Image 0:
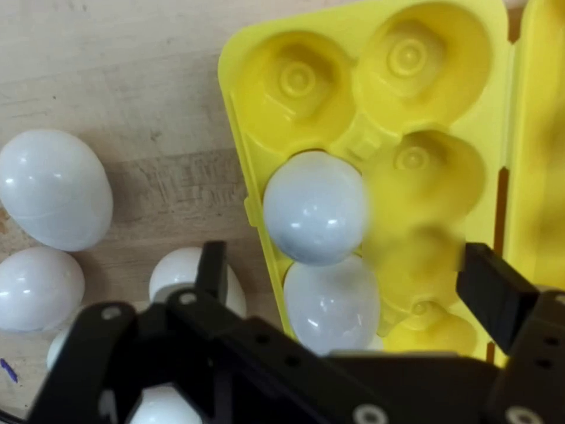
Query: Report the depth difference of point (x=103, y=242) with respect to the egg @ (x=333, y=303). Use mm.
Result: 55 mm.
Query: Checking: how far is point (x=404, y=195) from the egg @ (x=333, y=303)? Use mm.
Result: 65 mm.
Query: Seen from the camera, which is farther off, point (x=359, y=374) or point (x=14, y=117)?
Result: Point (x=14, y=117).
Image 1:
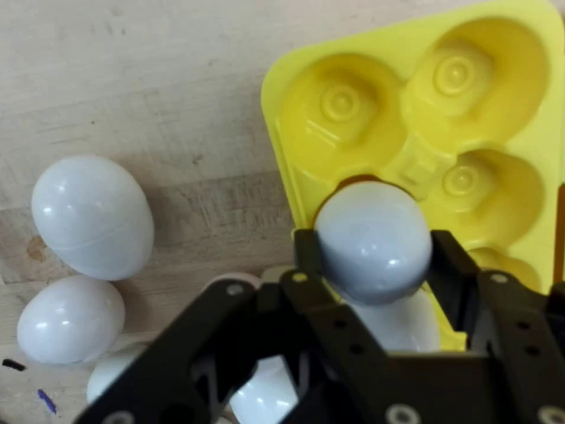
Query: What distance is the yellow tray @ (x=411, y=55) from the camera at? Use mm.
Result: 146 mm.
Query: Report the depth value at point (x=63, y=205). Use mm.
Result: 178 mm.
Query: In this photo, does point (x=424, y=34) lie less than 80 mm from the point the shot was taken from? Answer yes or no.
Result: No.
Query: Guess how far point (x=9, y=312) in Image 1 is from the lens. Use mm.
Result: 269 mm.
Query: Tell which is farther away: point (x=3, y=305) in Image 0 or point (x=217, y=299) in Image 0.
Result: Point (x=3, y=305) in Image 0.
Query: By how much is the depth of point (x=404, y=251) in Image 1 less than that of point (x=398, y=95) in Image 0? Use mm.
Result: 44 mm.
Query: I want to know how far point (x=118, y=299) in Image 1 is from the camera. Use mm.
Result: 234 mm.
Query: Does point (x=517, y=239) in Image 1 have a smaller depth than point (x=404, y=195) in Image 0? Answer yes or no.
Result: Yes.
